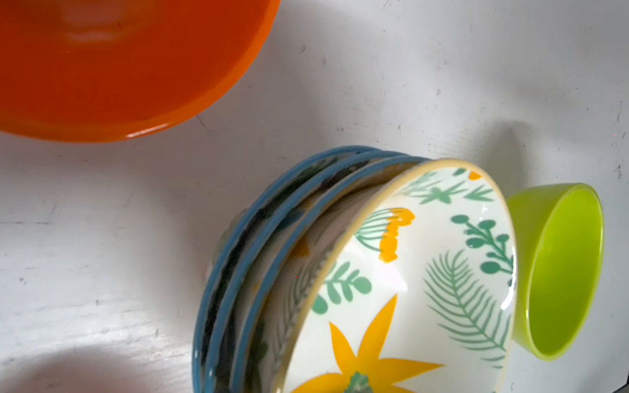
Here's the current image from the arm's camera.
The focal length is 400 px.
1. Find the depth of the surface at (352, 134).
21.7 cm or so.
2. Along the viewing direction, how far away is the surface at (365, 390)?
Maybe 17.1 cm.
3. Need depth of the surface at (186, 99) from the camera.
10.5 cm or so.
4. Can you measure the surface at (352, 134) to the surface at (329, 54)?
~4.1 cm
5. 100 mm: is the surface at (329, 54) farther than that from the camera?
yes
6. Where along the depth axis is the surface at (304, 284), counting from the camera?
The camera is 9.1 cm from the surface at (304, 284).
